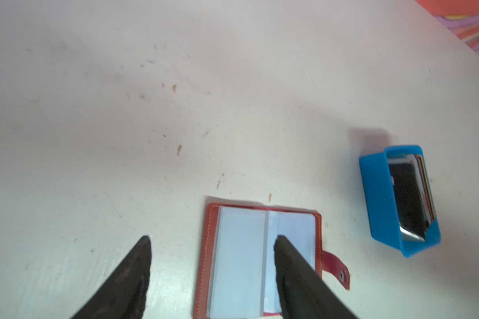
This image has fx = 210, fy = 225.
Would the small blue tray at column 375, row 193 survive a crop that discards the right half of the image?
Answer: No
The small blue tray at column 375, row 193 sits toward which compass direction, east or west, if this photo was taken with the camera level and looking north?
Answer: East
